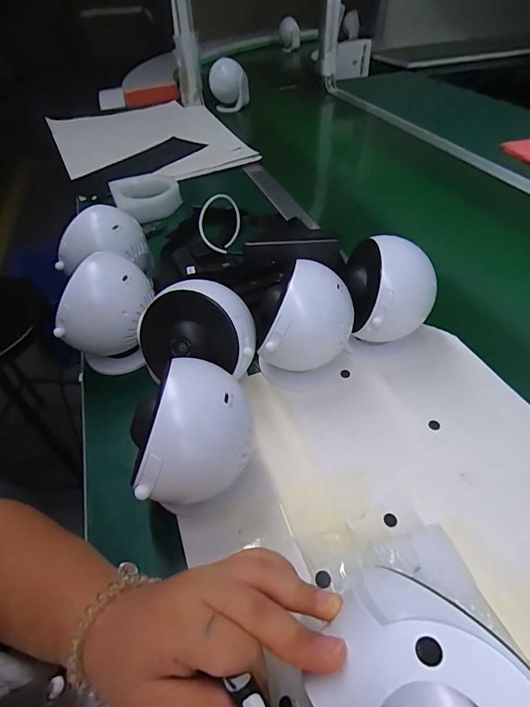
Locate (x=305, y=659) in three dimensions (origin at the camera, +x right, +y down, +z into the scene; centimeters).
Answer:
(1.7, 12.8, 16.3)

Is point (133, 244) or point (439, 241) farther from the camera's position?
point (439, 241)

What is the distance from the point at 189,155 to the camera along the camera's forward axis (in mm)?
900

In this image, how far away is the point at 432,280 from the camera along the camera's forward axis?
37.7cm

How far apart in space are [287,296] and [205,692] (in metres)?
0.27

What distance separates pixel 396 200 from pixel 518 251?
502 mm

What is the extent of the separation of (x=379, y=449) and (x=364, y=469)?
0.091ft

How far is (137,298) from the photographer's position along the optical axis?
39.0 cm

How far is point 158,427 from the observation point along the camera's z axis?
0.26m

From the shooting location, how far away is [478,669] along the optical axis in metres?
0.15

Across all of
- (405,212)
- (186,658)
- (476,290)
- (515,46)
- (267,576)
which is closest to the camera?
(186,658)

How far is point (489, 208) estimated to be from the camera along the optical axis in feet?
3.66

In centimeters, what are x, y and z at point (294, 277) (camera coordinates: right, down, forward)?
(2.7, -6.9, 35.0)

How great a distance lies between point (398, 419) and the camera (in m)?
0.39

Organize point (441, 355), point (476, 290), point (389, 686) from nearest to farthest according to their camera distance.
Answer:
point (389, 686), point (441, 355), point (476, 290)

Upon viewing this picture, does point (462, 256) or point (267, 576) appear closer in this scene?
point (267, 576)

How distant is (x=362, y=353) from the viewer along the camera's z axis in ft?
1.44

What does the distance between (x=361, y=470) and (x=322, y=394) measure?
0.09 m

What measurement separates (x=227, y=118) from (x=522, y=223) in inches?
36.04

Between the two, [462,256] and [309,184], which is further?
[309,184]

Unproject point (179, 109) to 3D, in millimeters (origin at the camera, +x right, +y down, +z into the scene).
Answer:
(-267, -768, 1219)

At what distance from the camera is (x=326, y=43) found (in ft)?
3.94

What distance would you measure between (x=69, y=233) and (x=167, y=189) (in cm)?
29.9
